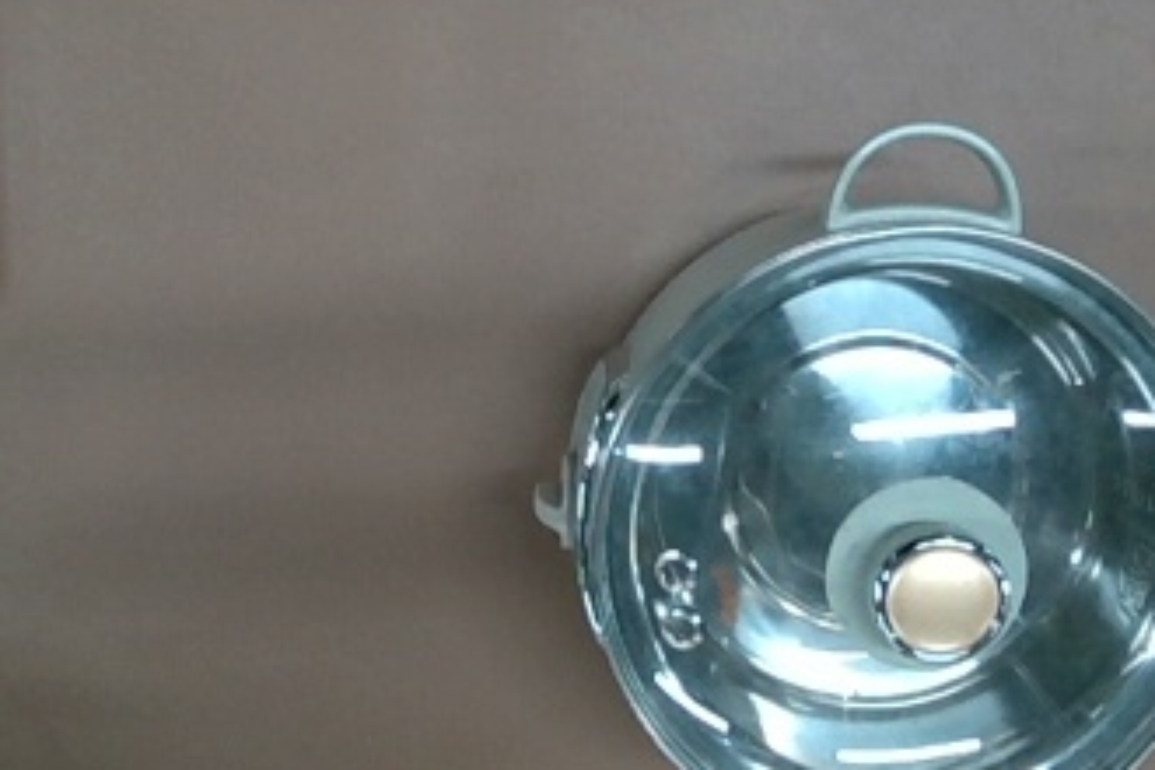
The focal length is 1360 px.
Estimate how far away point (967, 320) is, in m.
0.573
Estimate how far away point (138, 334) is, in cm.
61.9
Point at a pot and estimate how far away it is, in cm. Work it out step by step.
Location: (894, 509)
Edges: (660, 742), (1139, 311)
Apparent span = sqrt((1139 - 660)^2 + (742 - 311)^2) = 644 px
Real span: about 24.1 cm
Depth = focal length * real span / apparent span = 1360 * 24.1 / 644 = 50.9 cm
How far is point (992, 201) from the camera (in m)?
0.614
